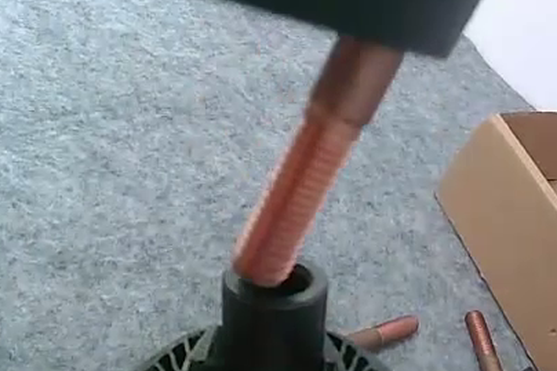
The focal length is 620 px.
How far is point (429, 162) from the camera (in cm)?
41.6
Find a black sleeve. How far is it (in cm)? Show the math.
Location: (273, 366)
Opposite edges: (208, 356), (323, 366)
Size in pixels = sqrt((323 - 208)^2 + (366 - 356)^2) = 115 px
Physical size: about 2.2 cm
Distance = focal length * physical size / size in pixels = 620 * 2.2 / 115 = 11.9 cm
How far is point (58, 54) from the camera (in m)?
0.358
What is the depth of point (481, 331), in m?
0.326
